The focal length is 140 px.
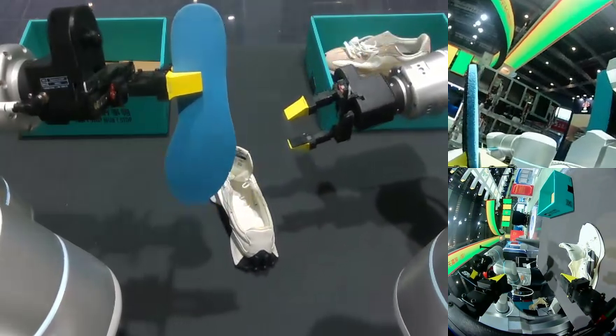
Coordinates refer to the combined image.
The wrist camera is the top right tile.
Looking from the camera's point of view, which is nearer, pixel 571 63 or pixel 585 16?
pixel 585 16

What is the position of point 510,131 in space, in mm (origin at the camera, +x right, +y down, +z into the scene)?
(-369, 862, 2452)

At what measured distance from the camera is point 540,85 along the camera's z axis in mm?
8169

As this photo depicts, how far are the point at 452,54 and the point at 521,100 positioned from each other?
17.961 ft

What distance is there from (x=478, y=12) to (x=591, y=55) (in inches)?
204.32

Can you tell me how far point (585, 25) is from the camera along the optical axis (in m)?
4.684

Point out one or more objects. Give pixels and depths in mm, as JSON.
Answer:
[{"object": "insole", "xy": [472, 142], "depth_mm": 86}]

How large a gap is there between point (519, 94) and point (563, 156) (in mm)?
4165

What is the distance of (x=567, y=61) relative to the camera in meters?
6.858

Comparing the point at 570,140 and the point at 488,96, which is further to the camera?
the point at 570,140

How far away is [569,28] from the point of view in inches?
166.59

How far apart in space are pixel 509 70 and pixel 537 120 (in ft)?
14.967

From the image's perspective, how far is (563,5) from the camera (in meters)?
3.594

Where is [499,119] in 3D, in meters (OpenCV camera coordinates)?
(-0.545, 0.601, 2.282)

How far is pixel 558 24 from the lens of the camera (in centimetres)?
426.7

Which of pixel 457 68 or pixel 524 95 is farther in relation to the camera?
pixel 457 68

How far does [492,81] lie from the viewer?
2.333m

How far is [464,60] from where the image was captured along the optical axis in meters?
6.361
